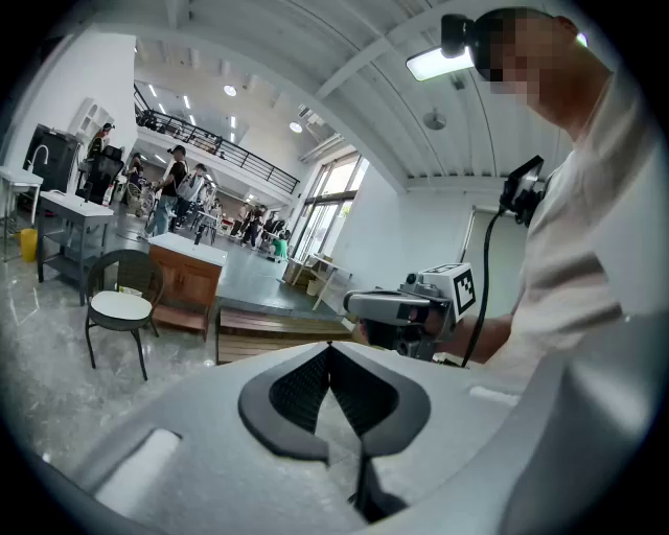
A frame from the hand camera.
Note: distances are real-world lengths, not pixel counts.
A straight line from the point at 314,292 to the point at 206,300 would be 210 cm long.
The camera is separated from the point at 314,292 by 305 cm.
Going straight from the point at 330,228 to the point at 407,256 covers 258 cm.
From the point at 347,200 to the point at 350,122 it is 259 cm.
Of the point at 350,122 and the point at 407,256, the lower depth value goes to the point at 350,122.
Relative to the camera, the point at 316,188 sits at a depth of 568 cm.
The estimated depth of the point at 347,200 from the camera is 408 cm.
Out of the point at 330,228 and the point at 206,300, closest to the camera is the point at 206,300.
